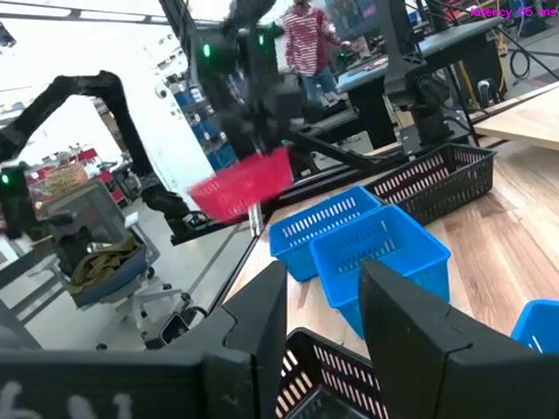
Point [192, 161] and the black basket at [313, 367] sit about 178 in from each other.
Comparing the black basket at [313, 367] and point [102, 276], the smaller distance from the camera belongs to the black basket at [313, 367].
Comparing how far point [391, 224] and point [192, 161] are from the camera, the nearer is point [391, 224].
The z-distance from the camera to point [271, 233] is 24 in.
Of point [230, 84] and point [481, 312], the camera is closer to point [481, 312].
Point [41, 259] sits 112 in from the camera.
